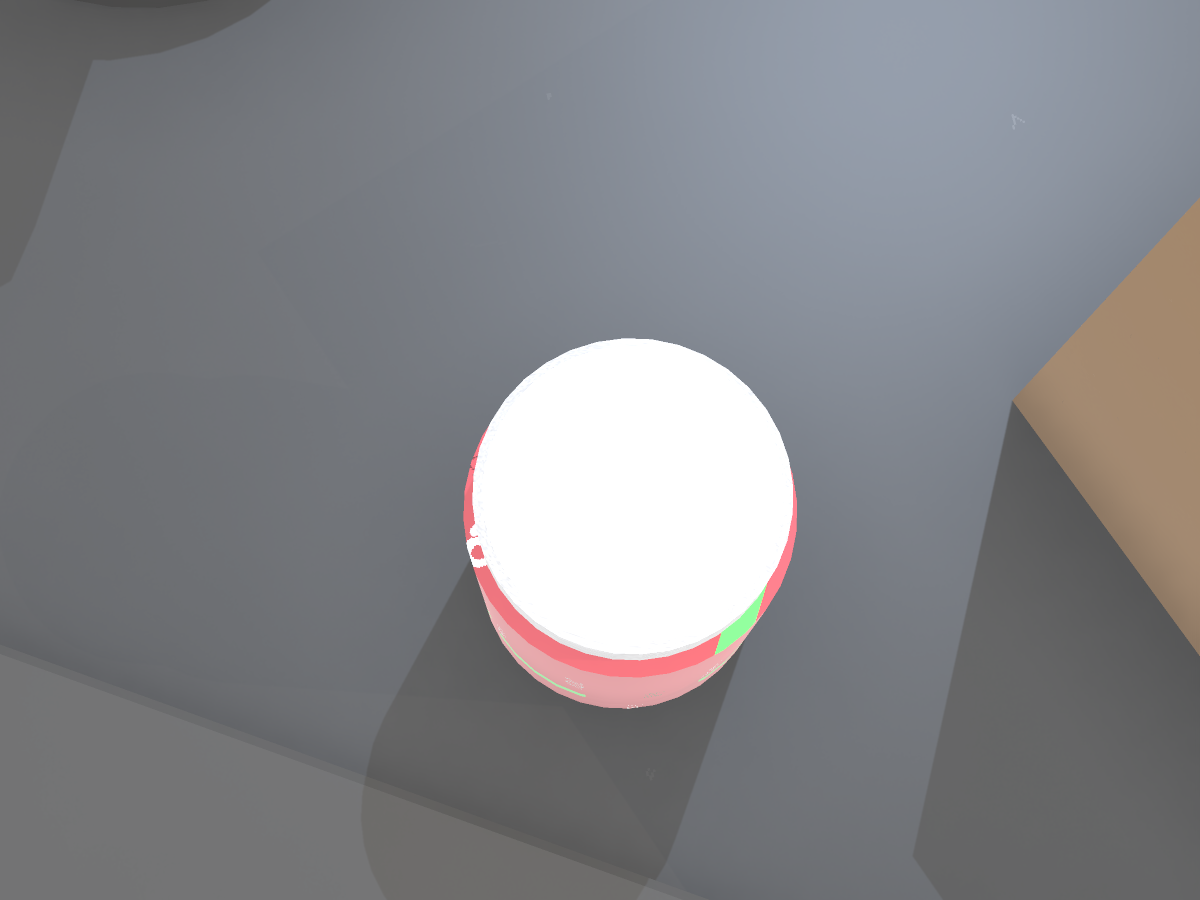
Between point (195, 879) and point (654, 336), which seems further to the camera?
point (654, 336)

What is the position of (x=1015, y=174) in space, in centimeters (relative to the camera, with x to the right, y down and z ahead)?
(10.1, -6.7, 51.0)

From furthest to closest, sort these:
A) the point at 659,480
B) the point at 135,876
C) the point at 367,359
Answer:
the point at 367,359 > the point at 135,876 > the point at 659,480

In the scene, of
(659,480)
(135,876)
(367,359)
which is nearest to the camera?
(659,480)

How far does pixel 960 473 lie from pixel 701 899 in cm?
11.7

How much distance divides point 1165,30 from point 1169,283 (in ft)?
0.527

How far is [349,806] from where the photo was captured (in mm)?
466

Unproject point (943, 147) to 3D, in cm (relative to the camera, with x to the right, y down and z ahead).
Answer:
(8.4, -7.4, 51.1)

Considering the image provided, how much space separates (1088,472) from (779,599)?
3.02 inches

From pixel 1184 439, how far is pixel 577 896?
0.165m

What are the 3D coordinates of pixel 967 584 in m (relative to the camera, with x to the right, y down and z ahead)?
(0.086, 0.032, 0.489)

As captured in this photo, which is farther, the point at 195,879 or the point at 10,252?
the point at 10,252

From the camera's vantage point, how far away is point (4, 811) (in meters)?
0.465

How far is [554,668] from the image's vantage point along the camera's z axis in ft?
1.380

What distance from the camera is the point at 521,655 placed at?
44.8 cm

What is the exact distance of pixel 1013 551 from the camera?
49.1 cm

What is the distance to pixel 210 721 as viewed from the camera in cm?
47.1

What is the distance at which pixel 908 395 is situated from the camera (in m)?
0.498

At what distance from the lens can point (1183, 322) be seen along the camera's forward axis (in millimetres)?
384

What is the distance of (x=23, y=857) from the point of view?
0.463m

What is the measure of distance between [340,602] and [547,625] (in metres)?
0.115

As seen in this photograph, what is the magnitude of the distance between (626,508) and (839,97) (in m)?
0.168

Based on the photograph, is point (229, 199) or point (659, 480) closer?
point (659, 480)
